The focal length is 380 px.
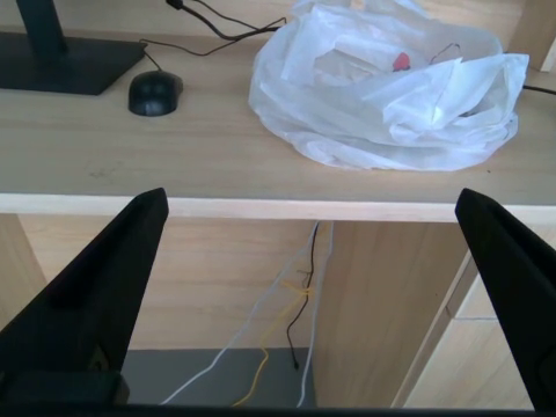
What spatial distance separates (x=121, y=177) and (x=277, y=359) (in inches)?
40.03

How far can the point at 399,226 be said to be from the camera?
53.2 centimetres

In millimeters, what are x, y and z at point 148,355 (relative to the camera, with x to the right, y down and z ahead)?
(-403, 460, 1194)

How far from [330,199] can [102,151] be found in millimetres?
207

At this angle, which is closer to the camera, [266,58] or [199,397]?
[266,58]

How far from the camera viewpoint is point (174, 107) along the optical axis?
42.5cm

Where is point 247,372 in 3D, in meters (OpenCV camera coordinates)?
(-0.093, 0.502, 1.160)

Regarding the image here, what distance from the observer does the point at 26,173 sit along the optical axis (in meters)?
0.308

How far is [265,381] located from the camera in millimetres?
1145

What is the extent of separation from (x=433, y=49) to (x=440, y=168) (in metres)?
0.236

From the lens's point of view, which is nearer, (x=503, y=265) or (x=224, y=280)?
(x=503, y=265)

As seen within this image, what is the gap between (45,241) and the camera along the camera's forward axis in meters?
0.934

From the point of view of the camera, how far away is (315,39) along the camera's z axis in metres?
0.494

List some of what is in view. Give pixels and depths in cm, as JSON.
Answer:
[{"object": "bag", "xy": [393, 86], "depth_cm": 31.0}]

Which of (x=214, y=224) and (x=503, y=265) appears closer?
(x=503, y=265)

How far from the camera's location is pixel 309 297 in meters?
1.050

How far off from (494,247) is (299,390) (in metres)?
1.155

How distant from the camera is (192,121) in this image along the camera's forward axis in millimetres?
406
